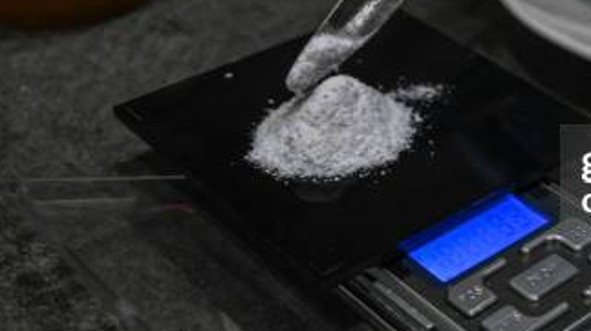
[INFO] larger by longest dimension, the white powder pile at pixel 337,130 vs the blue lcd display: The white powder pile
